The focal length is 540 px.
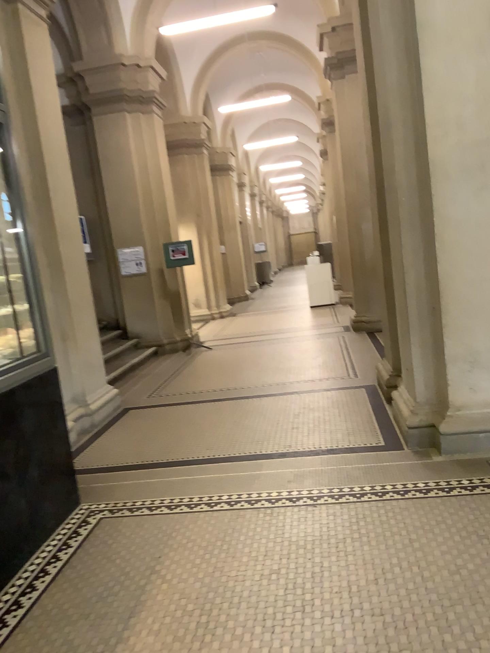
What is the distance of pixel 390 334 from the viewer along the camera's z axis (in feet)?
13.7

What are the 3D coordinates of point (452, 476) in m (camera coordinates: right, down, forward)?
(1.22, 0.90, 3.20)

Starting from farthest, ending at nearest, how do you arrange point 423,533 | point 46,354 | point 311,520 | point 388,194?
point 388,194 → point 46,354 → point 311,520 → point 423,533

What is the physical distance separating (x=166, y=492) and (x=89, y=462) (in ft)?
3.21

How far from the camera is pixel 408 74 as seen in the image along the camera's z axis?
134 inches

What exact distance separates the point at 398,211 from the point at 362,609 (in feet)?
8.14

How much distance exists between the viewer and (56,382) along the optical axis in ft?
11.4

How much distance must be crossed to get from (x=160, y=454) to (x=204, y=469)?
54 cm

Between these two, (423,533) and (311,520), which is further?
(311,520)

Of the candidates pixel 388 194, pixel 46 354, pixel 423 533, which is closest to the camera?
pixel 423 533

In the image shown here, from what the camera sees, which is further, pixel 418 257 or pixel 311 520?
pixel 418 257

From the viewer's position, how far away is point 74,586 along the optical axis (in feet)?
8.55

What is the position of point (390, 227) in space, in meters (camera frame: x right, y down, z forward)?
(1.01, -0.68, 3.79)

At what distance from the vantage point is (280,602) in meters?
2.28

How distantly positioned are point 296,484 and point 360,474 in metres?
0.41

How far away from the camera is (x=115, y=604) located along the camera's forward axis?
243 cm

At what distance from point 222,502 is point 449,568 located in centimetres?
139

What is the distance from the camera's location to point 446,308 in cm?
349

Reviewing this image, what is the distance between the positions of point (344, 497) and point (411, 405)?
1.00m

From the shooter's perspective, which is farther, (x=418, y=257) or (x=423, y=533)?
(x=418, y=257)

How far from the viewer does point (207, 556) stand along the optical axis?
2.71 m

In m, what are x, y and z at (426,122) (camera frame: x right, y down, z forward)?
(1.14, -1.28, 3.42)

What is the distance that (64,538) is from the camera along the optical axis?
121 inches
